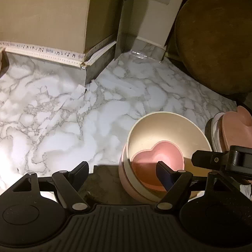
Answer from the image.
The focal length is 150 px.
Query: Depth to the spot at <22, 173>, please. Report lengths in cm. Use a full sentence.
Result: The camera is separated from the spot at <22, 173> by 17.8 cm.
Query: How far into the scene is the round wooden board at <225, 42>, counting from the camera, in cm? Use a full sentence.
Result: The camera is separated from the round wooden board at <225, 42> by 30.1 cm.
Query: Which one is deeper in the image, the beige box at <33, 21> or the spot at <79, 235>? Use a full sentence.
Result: Between the spot at <79, 235> and the beige box at <33, 21>, the greater distance from the camera belongs to the beige box at <33, 21>.
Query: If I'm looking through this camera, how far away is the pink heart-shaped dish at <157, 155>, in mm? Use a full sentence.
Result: From where the picture was taken, the pink heart-shaped dish at <157, 155> is about 187 mm away.
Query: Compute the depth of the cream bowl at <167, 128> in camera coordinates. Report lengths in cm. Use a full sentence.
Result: The range from the camera to the cream bowl at <167, 128> is 18.8 cm.
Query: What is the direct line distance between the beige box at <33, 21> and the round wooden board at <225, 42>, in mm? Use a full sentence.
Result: Measured point to point, the beige box at <33, 21> and the round wooden board at <225, 42> are 502 mm apart.
